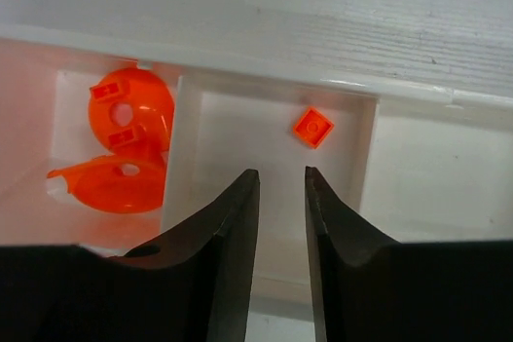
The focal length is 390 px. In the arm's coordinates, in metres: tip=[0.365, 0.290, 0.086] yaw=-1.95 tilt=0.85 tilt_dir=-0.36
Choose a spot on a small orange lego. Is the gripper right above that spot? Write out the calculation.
Small orange lego: pixel (313, 128)
Where the gripper would land: (288, 161)
Offset right in the picture ≈ 0.014 m
Offset up in the picture ≈ 0.017 m
Picture right, in the arm's axes = (cos(yaw), sin(yaw)) = (cos(-1.95), sin(-1.95)) = (-0.370, -0.929)
Picture up, in the arm's axes = (-sin(yaw), cos(yaw)) = (0.929, -0.370)
Move = offset right · picture right + offset up · picture up = 0.014 · (-0.370, -0.929) + 0.017 · (0.929, -0.370) = (0.011, -0.019) m
Target = tip + move = (0.365, 0.290) + (0.011, -0.019) = (0.376, 0.271) m
Distance to move = √(0.011² + (-0.019)²) = 0.022 m
Lined up (within 0.02 m)? 0.022 ≥ 0.02, so no
